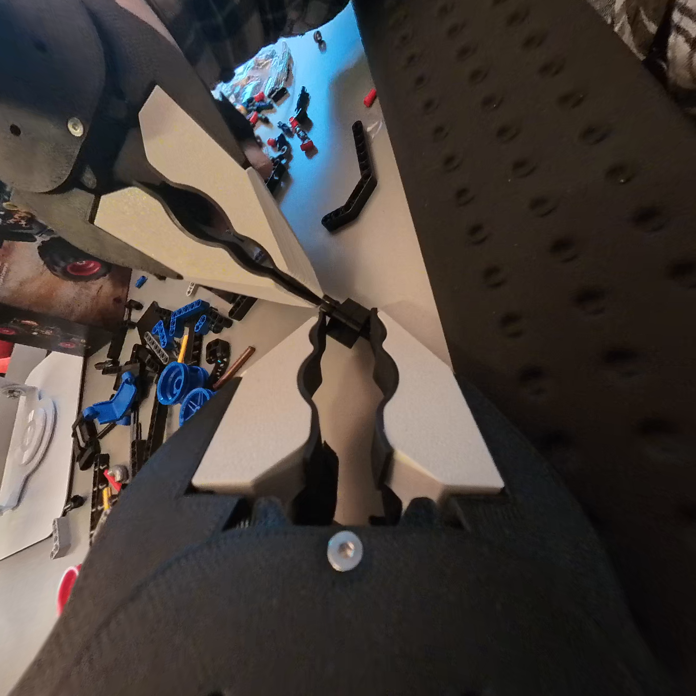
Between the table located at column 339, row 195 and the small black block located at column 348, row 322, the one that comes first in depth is the small black block.
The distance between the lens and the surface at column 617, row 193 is ten centimetres.
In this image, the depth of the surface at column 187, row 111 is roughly eleven centimetres.
